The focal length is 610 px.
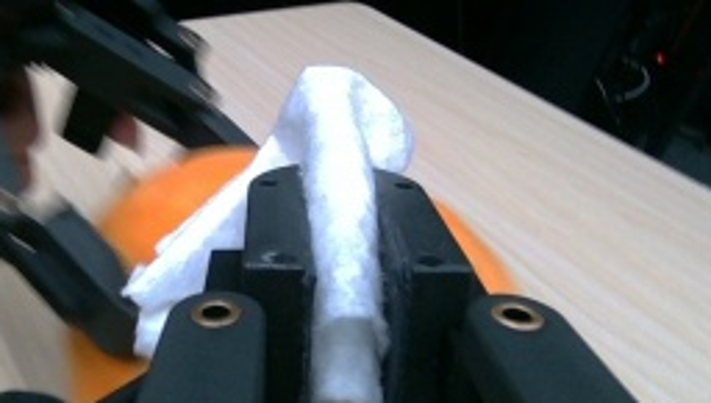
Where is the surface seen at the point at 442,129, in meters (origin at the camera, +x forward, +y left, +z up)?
(0.523, -0.072, 0.061)

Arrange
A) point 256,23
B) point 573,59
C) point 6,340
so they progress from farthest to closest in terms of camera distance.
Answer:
point 573,59, point 256,23, point 6,340

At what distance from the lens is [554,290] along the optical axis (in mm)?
384

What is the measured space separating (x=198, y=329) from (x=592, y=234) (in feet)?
1.379

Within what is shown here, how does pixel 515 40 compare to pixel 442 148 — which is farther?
pixel 515 40

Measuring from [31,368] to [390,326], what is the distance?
23.5 centimetres

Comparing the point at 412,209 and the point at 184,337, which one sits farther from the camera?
the point at 412,209

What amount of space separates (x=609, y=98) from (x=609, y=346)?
5.010 feet

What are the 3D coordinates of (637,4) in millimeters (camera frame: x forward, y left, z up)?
(1700, -742, 528)

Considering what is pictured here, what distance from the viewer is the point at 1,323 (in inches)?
10.51

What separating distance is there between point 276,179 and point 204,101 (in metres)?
0.101

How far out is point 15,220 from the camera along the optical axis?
0.406ft

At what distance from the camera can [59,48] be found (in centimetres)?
16.4

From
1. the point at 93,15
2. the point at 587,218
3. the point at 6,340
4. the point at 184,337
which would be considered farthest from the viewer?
the point at 587,218

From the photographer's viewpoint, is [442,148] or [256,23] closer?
[442,148]

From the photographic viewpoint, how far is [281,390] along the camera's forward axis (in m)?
0.074

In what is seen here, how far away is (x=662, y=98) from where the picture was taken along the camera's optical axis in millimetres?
1703

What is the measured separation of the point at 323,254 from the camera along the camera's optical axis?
86 mm

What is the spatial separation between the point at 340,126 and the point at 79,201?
293mm

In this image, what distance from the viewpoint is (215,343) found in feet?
0.202

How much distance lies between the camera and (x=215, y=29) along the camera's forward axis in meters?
0.593

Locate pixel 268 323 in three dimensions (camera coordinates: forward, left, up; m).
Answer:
(0.072, 0.011, -0.015)

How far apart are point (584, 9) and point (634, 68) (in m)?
0.323
